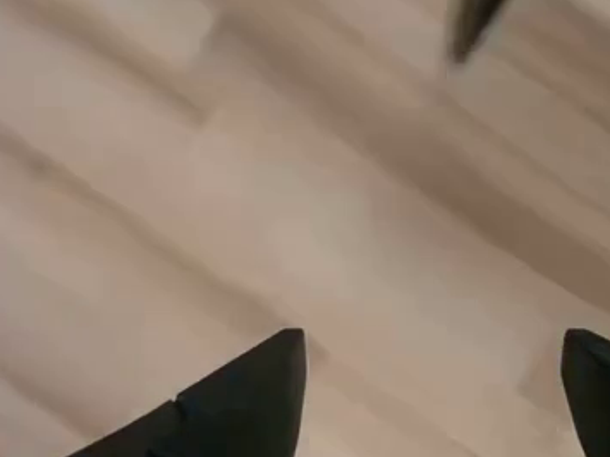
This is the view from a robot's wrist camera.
- how far between the spot at pixel 93,432 and the spot at pixel 378,315
Options: 29cm | 43cm | 14cm | 20cm
- 20cm
- Which is the closer of the two, the spot at pixel 24,430 or the spot at pixel 164,438?
Options: the spot at pixel 164,438 | the spot at pixel 24,430
- the spot at pixel 164,438
- what is distance between the spot at pixel 164,438 and the spot at pixel 535,174
Options: 15cm | 8cm | 4cm | 29cm
- 29cm
- Give the depth of the spot at pixel 378,315 relative to the camera.
Options: 33cm | 20cm | 55cm
- 33cm
- Estimate the distance from the camera to the spot at pixel 143,205.
Options: 156cm | 36cm | 59cm | 96cm
- 36cm
- Depth reading at the spot at pixel 93,432?
Options: 180cm | 38cm | 82cm
- 38cm
- Distance between the spot at pixel 9,109 and the spot at pixel 143,205 please
Options: 6cm | 10cm
- 10cm
- distance camera the spot at pixel 9,109
Options: 38cm | 24cm | 10cm | 15cm
- 38cm
